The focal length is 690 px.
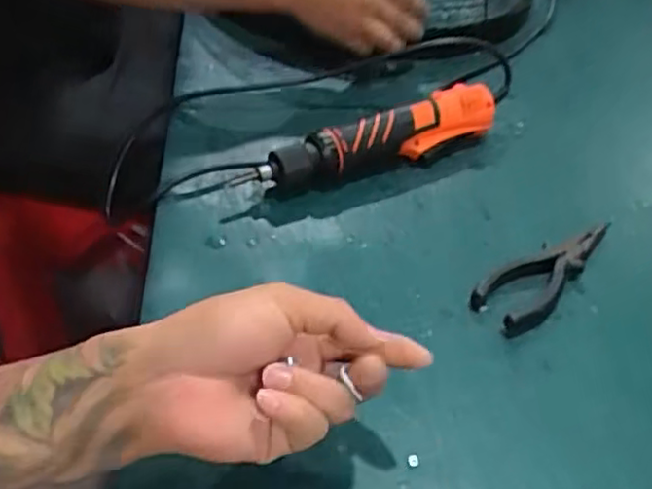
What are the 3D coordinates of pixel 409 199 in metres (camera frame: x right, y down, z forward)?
(0.070, -0.038, 0.581)

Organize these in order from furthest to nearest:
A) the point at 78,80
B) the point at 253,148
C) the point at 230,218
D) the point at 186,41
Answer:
the point at 78,80 → the point at 186,41 → the point at 253,148 → the point at 230,218

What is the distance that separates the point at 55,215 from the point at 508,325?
64.6cm

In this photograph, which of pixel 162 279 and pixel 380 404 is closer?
pixel 380 404

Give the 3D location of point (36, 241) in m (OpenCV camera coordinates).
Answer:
(-0.389, -0.005, 0.932)

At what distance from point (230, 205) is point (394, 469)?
0.25 metres

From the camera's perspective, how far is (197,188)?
0.56 metres

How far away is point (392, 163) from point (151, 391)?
336mm

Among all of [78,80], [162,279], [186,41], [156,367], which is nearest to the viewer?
[156,367]

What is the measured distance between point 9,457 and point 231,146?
34.3 centimetres

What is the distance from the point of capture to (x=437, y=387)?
45.5cm

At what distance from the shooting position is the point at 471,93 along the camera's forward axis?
62.7cm

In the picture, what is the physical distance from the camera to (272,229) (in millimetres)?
539

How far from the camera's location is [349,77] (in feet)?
2.26

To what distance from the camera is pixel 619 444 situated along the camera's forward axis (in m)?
0.45

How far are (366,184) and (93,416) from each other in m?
0.33

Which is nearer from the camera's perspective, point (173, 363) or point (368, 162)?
point (173, 363)

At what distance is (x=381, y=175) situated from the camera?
593 mm

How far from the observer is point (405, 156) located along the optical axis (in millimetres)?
601

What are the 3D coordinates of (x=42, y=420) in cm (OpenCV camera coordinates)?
(-12.9, 8.0, 31.6)

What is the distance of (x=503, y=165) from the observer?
62.7 centimetres

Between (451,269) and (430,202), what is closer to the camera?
(451,269)

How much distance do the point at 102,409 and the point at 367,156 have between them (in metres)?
0.33
